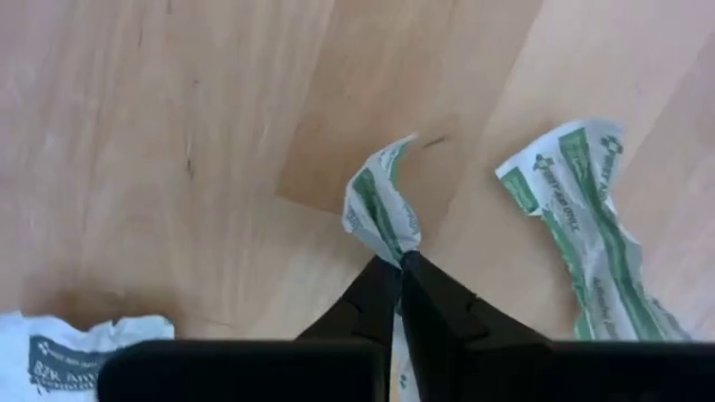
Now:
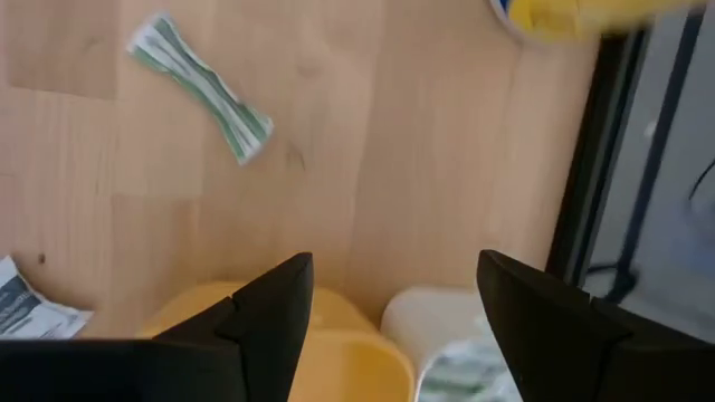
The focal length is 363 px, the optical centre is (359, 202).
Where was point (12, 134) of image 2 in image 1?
[244, 271]
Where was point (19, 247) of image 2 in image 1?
out of view
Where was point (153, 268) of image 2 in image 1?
out of view
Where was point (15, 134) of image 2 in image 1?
[248, 271]
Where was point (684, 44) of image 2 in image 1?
out of view
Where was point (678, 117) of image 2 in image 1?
out of view
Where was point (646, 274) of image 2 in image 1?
out of view
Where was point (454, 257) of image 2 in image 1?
out of view
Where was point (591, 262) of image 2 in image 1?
out of view
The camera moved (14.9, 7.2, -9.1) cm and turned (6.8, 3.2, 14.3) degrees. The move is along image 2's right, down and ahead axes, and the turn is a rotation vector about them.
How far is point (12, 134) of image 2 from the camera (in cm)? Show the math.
In image 1: (244, 271)
Lens distortion: small
Without the rotation = (244, 271) rotated by (-6.8, -3.2, -14.3) degrees = (244, 349)
Shift in x = 244 - 12 = 232 px
Pixels from centre = 244 - 359 = -115 px
Depth = (focal length * move right - pixels from centre * move ahead) / shift = (363 * 14.9 - (-115) * (-9.1)) / 232 = (5408.7 - 1046.5) / 232 = 4362.2 / 232 = 18.8 cm
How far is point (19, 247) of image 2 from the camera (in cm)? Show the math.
In image 1: out of view, so can't triangulate
Estimated depth ≈ 19.4 cm
